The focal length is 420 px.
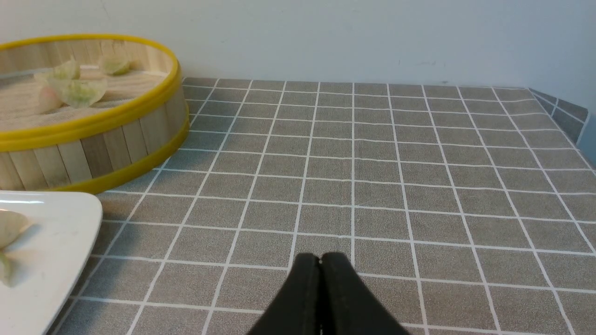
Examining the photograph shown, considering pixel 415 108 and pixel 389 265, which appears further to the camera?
pixel 415 108

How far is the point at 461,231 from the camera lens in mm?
341

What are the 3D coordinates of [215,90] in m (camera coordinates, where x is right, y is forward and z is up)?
(-0.124, 0.576, 0.115)

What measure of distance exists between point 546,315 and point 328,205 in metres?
0.18

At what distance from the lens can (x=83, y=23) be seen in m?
0.57

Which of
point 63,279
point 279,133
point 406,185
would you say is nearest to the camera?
point 63,279

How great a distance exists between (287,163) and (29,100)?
307mm

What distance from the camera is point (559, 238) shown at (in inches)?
13.25

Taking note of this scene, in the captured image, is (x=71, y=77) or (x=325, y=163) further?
(x=71, y=77)

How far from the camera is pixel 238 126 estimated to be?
48.9cm

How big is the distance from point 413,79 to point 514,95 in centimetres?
13.3

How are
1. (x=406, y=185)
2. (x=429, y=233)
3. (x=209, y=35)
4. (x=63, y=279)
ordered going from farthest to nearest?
1. (x=209, y=35)
2. (x=406, y=185)
3. (x=429, y=233)
4. (x=63, y=279)

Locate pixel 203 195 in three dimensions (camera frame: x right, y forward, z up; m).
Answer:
(-0.093, 0.382, -0.019)

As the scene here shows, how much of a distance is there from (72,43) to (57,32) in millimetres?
88

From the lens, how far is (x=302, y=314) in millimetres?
83

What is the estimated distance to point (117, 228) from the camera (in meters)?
0.35

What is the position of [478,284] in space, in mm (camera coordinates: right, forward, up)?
(120, 297, -76)

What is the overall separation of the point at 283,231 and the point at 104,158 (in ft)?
0.57

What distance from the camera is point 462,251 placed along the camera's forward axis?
32.3 centimetres

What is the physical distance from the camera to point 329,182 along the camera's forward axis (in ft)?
1.30

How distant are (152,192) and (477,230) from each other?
28.3 cm

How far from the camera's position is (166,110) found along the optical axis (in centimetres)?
41.4

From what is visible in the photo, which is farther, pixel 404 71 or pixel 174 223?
pixel 404 71
